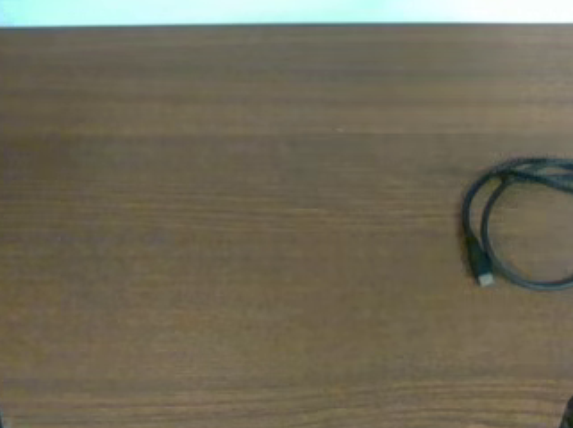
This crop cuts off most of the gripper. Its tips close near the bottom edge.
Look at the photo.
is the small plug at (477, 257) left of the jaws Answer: No.
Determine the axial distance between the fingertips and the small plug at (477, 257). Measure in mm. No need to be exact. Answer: 351 mm.
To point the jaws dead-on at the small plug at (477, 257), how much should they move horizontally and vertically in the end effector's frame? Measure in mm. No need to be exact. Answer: Right: 157 mm, down: 173 mm.
